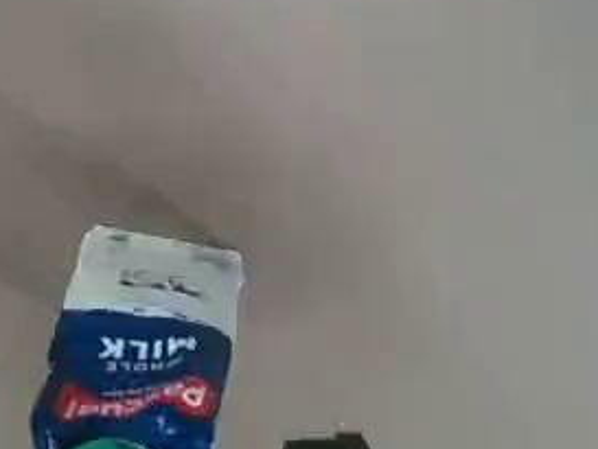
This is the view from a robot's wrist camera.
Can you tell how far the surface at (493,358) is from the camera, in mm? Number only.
473

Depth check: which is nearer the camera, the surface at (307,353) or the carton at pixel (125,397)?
carton at pixel (125,397)

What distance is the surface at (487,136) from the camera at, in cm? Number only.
43

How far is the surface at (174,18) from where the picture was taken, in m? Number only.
0.39

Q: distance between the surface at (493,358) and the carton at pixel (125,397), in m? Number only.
0.24

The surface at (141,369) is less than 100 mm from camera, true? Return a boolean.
false

